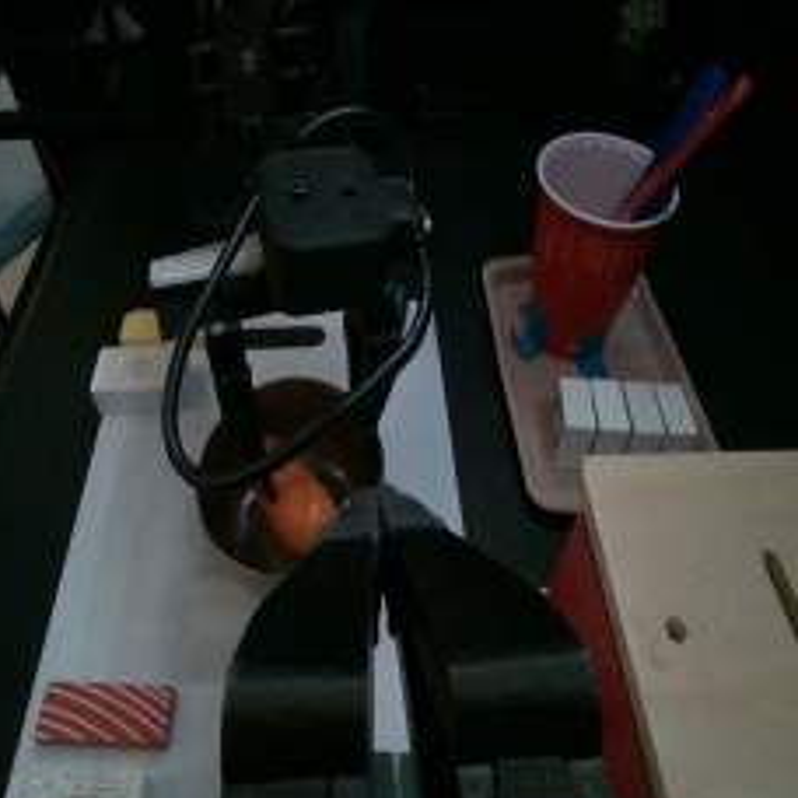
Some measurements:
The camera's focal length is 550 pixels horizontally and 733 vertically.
Since the small red-and-white striped block at [75, 715] won't move, the pinkish tray at [638, 348] must go to the left in the image to meet it.
If the red cup at [589, 264] were picked up and set down at the small red-and-white striped block at [75, 715], it would have traveled across the image to the left.
For the pinkish tray at [638, 348] versus the small red-and-white striped block at [75, 715] in the camera frame, the vertical direction is up.
The way the small red-and-white striped block at [75, 715] must go, vertically in the frame, to land at the red cup at [589, 264] is up.
toward the small red-and-white striped block at [75, 715], the camera-relative depth direction for the pinkish tray at [638, 348]: closer
